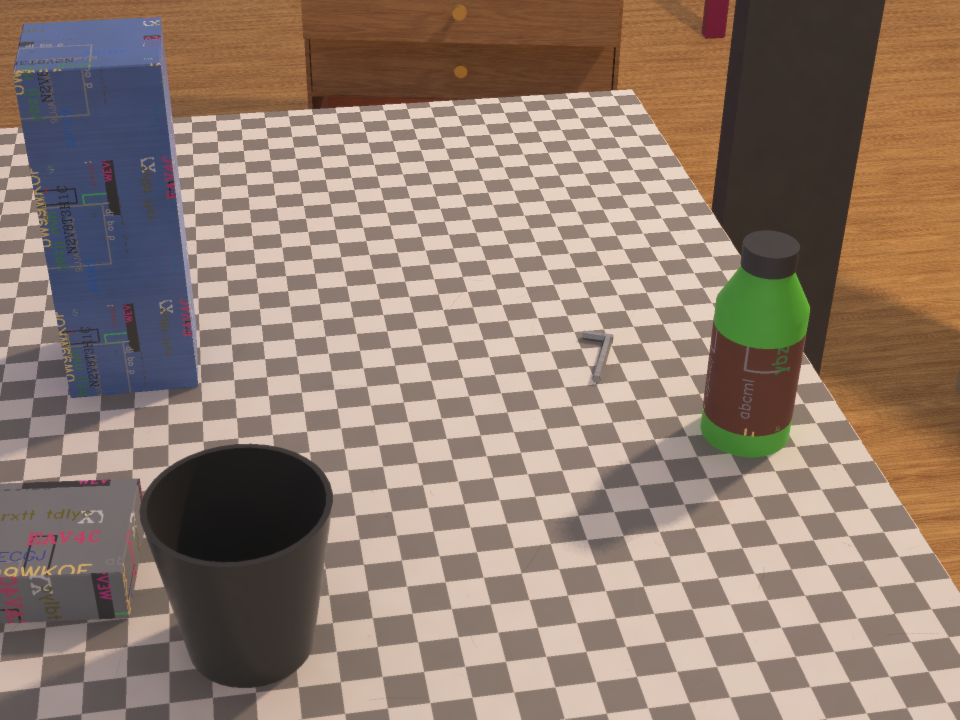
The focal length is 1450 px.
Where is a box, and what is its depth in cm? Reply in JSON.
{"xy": [109, 202], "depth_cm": 79.3}
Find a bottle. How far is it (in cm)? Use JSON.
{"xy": [756, 349], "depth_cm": 78.1}
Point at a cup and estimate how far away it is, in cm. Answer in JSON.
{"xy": [238, 522], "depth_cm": 69.8}
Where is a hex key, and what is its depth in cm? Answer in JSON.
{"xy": [602, 353], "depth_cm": 89.8}
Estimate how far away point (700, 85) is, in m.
3.546
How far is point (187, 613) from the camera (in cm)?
64.5
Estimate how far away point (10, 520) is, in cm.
72.2
